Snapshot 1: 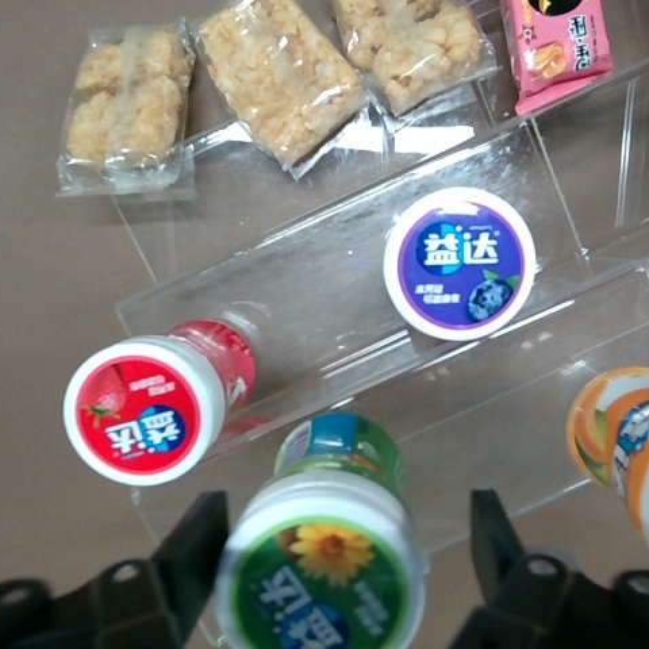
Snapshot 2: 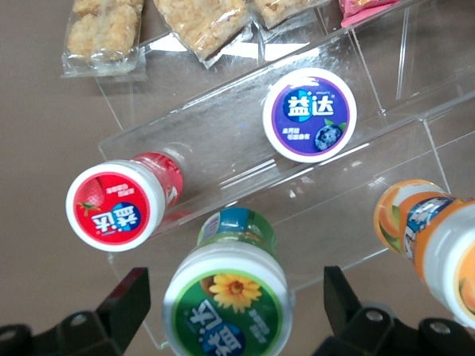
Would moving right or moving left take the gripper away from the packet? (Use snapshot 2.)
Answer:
right
